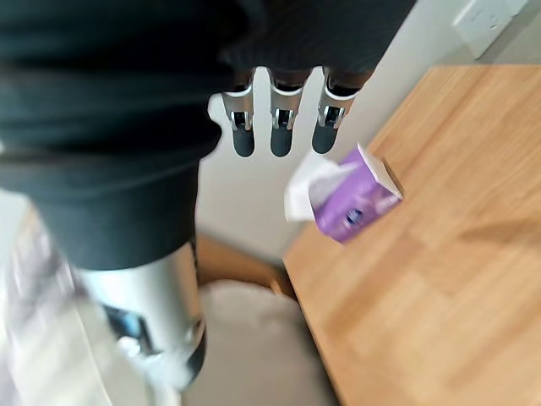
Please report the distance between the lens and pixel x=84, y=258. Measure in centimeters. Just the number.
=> 9.1
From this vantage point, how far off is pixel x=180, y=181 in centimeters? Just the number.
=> 8.6
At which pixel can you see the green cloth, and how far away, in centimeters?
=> not in frame
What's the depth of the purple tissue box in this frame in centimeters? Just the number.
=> 44.5
